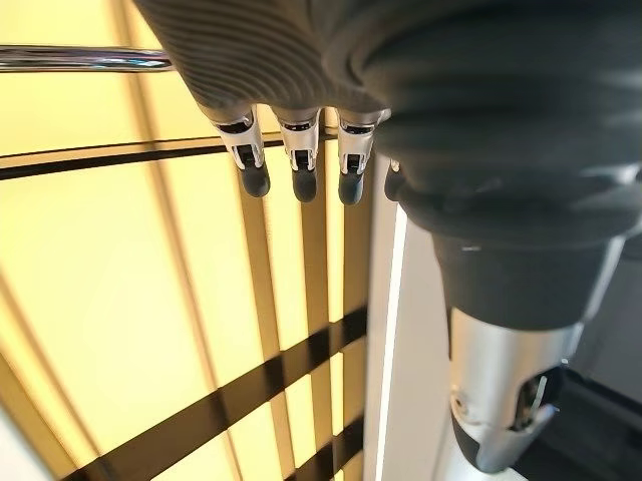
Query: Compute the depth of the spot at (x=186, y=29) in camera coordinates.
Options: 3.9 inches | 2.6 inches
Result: 2.6 inches
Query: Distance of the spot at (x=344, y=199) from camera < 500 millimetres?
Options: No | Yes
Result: Yes
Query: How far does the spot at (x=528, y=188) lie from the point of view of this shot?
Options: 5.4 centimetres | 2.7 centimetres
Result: 5.4 centimetres
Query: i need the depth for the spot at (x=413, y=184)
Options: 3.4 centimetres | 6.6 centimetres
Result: 6.6 centimetres
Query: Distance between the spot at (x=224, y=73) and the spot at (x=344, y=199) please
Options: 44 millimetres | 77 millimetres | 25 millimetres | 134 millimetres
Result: 134 millimetres
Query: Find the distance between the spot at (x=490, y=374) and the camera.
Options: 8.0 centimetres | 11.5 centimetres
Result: 8.0 centimetres
